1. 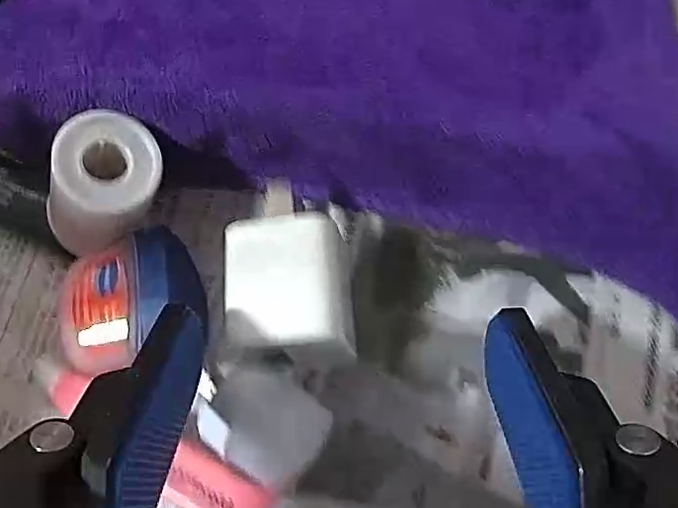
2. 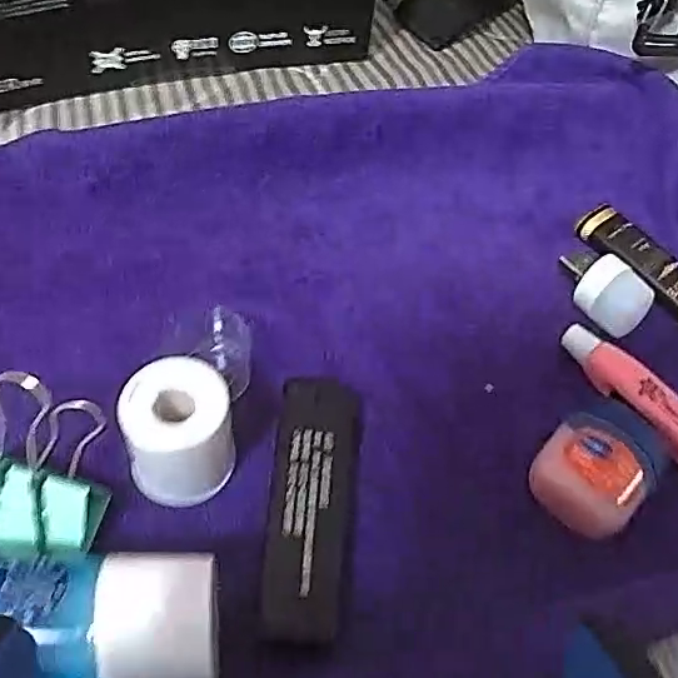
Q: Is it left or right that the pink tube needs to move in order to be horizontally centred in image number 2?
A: Left.
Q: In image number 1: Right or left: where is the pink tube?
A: Left.
